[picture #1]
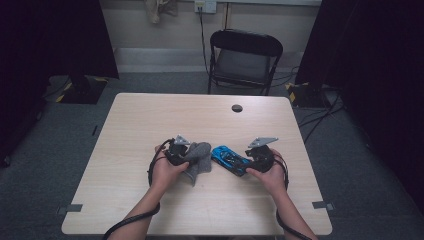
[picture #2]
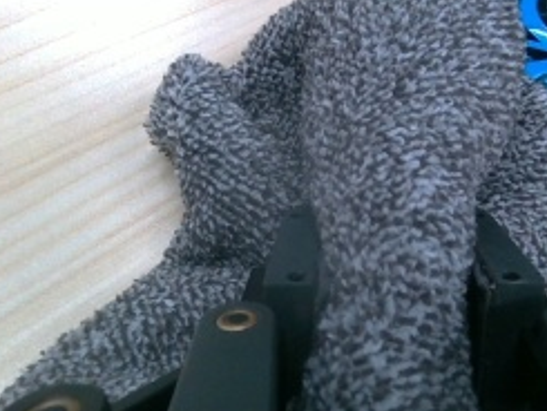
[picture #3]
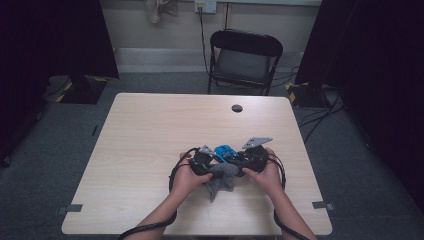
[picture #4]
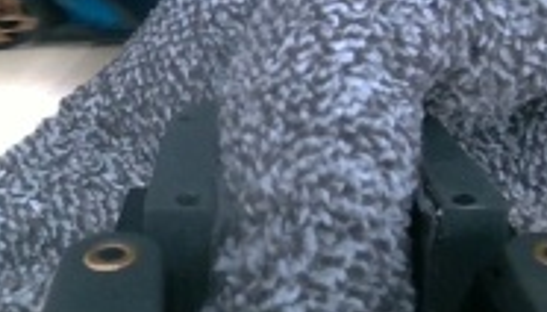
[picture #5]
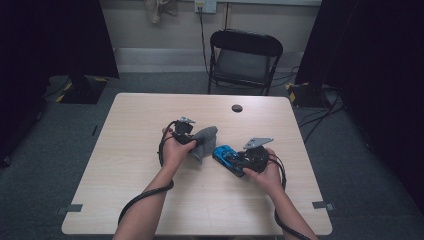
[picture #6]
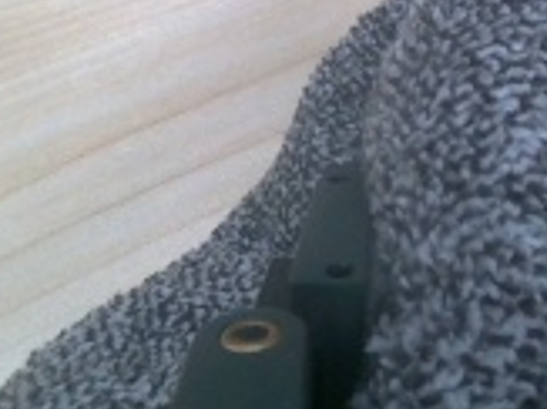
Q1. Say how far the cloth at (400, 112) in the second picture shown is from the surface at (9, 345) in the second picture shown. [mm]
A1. About 95mm

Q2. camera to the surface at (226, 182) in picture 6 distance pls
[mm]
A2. About 155mm

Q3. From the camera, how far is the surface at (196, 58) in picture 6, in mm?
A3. About 167mm

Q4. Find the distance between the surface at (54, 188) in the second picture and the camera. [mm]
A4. About 129mm

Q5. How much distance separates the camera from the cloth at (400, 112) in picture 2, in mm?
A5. About 74mm

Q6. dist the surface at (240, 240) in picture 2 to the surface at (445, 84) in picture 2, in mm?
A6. About 48mm

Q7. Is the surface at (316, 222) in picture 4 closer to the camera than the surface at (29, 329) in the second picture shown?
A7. Yes

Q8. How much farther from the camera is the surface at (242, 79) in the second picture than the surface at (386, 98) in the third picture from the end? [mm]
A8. 40mm

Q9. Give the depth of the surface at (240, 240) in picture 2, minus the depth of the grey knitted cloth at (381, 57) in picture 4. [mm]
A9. 25mm

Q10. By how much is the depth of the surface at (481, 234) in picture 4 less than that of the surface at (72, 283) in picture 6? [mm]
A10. 77mm

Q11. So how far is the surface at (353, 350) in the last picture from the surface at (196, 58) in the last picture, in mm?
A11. About 114mm

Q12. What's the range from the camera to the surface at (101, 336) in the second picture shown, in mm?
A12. About 86mm

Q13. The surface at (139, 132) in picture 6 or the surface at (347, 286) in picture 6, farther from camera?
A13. The surface at (139, 132) in picture 6

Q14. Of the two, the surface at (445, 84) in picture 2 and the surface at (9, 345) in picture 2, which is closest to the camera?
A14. The surface at (445, 84) in picture 2

